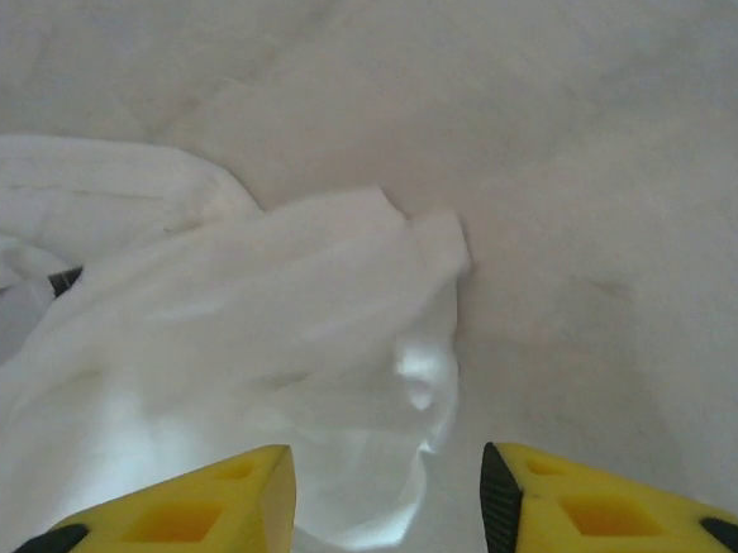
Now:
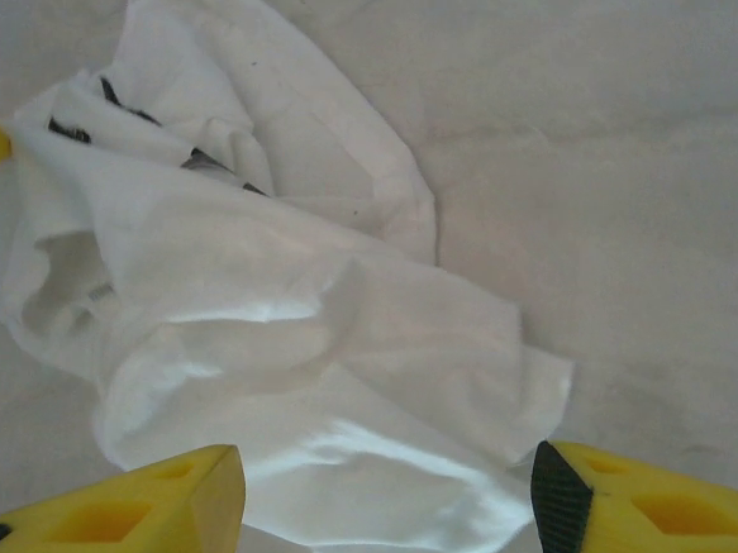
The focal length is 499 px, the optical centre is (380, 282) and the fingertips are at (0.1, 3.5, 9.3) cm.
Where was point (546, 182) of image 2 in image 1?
[257, 118]
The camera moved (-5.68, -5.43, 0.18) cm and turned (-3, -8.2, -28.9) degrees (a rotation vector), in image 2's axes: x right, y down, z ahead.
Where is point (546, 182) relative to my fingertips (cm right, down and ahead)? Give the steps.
Match in image 1: (257, 118)
Lens distortion: small
Corrected for the turn = (257, 118) rotated by (3, 8.2, 28.9) degrees = (427, 70)
Shift in x = 427 − 546 = -119 px
Pixels from centre = 427 − 380 = 47 px
Depth = (focal length × move right − pixels from centre × move ahead) ÷ shift = (499 × (-5.68) − 47 × 0.18) ÷ (-119) = (-2834.32 − 8.46) ÷ (-119) = -2842.78 ÷ (-119) = 23.9 cm
Right of the camera = (x − centre x) × depth ÷ focal length = (546 − 380) × 23.9 ÷ 499 = 8.0 cm
Down from the camera = (y − centre y) × depth ÷ focal length = (182 − 282) × 23.9 ÷ 499 = -4.8 cm
From the fingertips = (right, down, depth) − fingertips = (8.0, -4.8, 23.9) − (0.1, 3.5, 9.3) = (7.9, -8.3, 14.6) cm
Between the fingers? no
